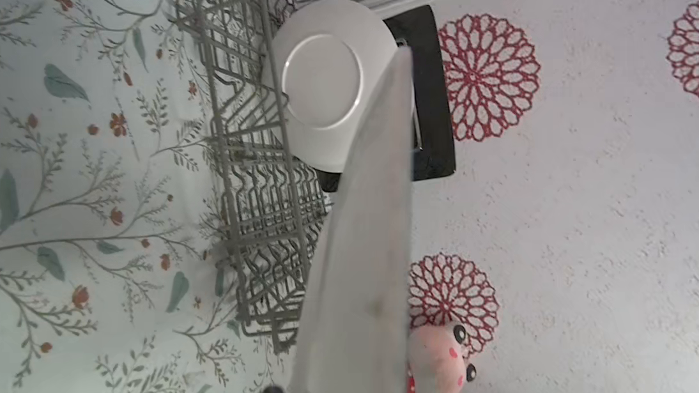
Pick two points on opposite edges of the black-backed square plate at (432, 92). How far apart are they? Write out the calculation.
True size ≈ 20.6 cm
Edges: (408, 10), (438, 177)
Size in pixels = √((438 - 408)² + (177 - 10)²) = 170 px
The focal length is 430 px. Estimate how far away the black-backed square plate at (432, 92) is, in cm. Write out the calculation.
Distance = focal length × true size / size in pixels = 430 × 20.6 / 170 = 52.1 cm
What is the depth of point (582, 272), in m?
0.671
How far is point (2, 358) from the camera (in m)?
0.191
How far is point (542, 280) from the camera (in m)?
0.688
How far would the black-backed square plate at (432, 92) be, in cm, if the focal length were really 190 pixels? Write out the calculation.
Distance = focal length × true size / size in pixels = 190 × 20.6 / 170 = 23.0 cm
